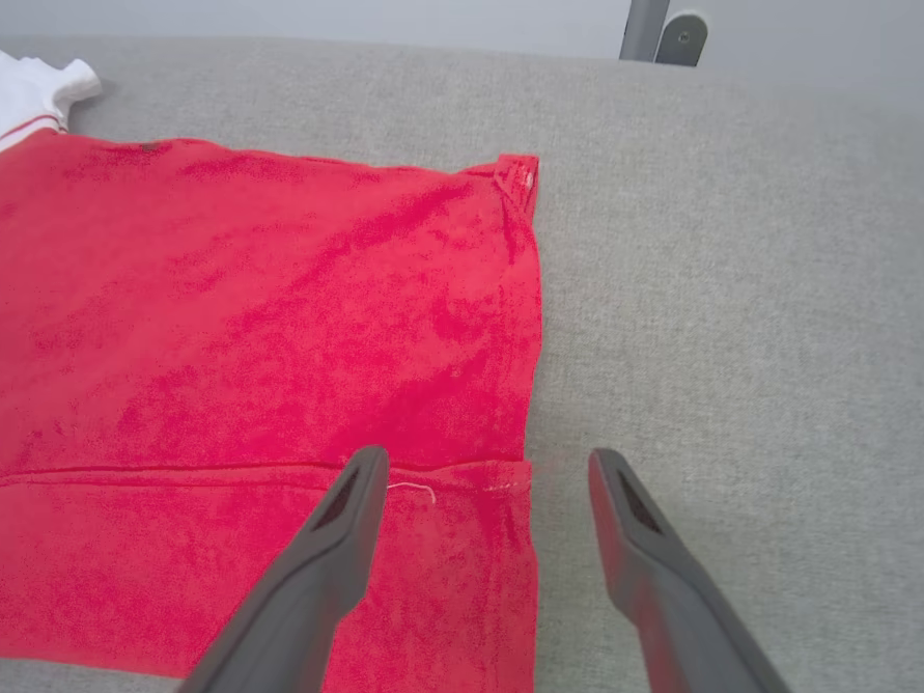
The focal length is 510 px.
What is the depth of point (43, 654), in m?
0.19
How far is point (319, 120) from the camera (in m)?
0.29
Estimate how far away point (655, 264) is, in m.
0.25
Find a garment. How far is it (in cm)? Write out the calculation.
Pixel: (138, 320)
Opposite edges: (139, 670), (222, 147)
Size in pixels = √((222 - 139)² + (670 - 147)²) = 530 px
Actual size ≈ 24.1 cm
Depth = focal length × actual size / size in pixels = 510 × 24.1 / 530 = 23.2 cm
